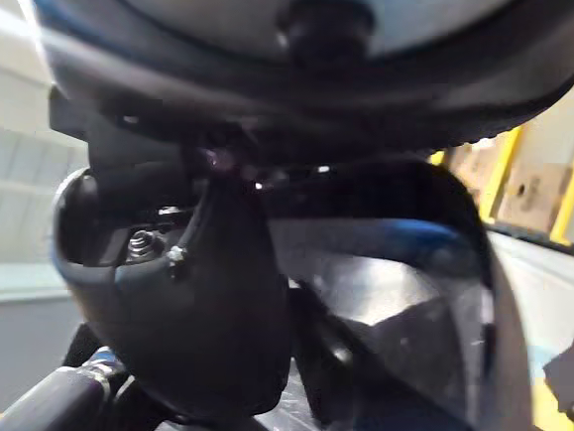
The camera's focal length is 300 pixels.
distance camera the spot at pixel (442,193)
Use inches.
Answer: ~3.4 in
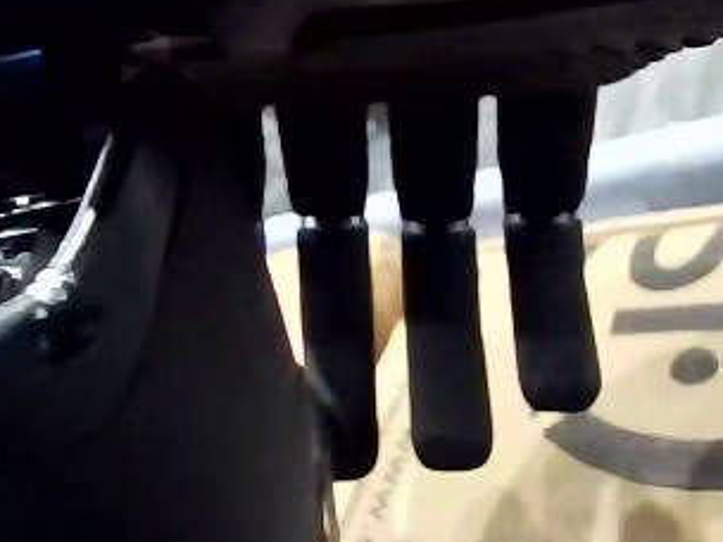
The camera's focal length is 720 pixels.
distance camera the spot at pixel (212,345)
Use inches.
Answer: ~2.4 in
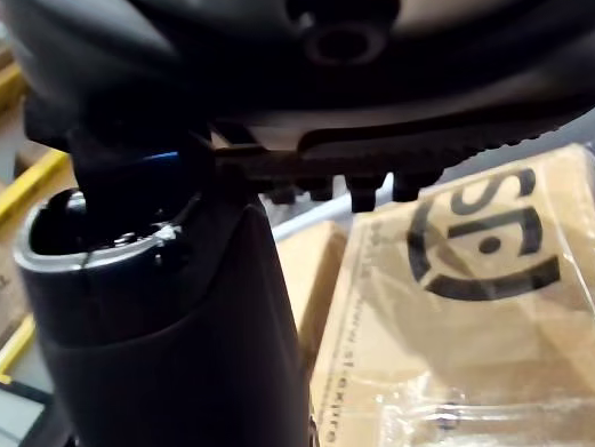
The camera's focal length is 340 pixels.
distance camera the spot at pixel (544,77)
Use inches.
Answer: ~2.1 in
